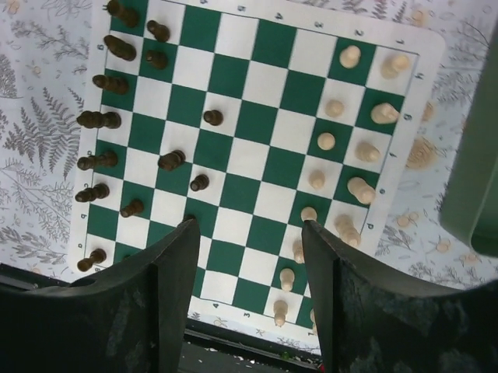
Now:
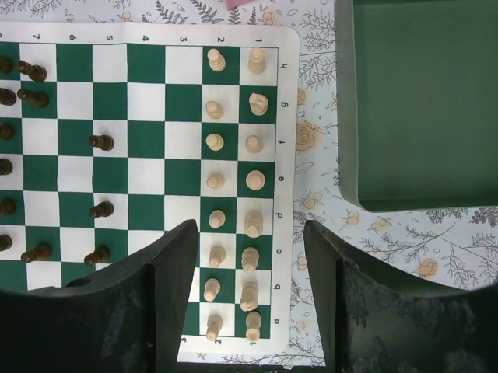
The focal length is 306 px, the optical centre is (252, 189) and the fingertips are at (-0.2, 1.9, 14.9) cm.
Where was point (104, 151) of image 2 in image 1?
[211, 125]
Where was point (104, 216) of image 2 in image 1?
[201, 189]
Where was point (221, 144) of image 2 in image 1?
[331, 145]
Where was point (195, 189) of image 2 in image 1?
[293, 183]
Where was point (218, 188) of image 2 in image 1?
[316, 187]
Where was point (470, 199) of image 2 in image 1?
out of view
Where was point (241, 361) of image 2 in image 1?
[295, 346]
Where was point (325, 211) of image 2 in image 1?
[417, 232]
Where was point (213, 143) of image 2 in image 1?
[324, 142]
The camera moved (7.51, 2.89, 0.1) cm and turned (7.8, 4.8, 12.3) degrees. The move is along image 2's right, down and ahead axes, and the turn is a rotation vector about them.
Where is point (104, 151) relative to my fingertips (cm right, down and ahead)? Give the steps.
In image 1: (211, 125)
Lens distortion: small
Corrected for the turn = (211, 125) rotated by (-7.8, -4.8, -12.3) degrees = (177, 179)
Parallax in x = 177 - 104 = 73 px
Pixels from centre = 177 - 252 = -75 px
Depth = (focal length * move right - pixels from centre * move ahead) / parallax = (306 * 7.51 - (-75) * 0.1) / 73 = (2298.06 - (-7.5)) / 73 = 2305.56 / 73 = 31.6 cm
Right of the camera = (x - centre x) * depth / focal length = (104 - 252) * 31.6 / 306 = -15.3 cm
Down from the camera = (y - centre y) * depth / focal length = (151 - 189) * 31.6 / 306 = -3.9 cm
From the fingertips = (right, down, depth) - fingertips = (-15.3, -3.9, 31.6) - (-0.2, 1.9, 14.9) = (-15.1, -5.8, 16.7) cm
Would closing now pinch that exact spot? no
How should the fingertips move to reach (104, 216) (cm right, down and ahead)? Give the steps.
In image 1: (201, 189)
Lens distortion: small
Corrected for the turn = (201, 189) rotated by (-7.8, -4.8, -12.3) degrees = (179, 245)
Parallax in x = 179 - 104 = 75 px
Pixels from centre = 179 - 252 = -73 px
Depth = (focal length * move right - pixels from centre * move ahead) / parallax = (306 * 7.51 - (-73) * 0.1) / 75 = (2298.06 - (-7.3)) / 75 = 2305.36 / 75 = 30.7 cm
Right of the camera = (x - centre x) * depth / focal length = (104 - 252) * 30.7 / 306 = -14.8 cm
Down from the camera = (y - centre y) * depth / focal length = (216 - 189) * 30.7 / 306 = 2.7 cm
From the fingertips = (right, down, depth) - fingertips = (-14.8, 2.7, 30.7) - (-0.2, 1.9, 14.9) = (-14.6, 0.8, 15.8) cm
Would closing now pinch that exact spot? no
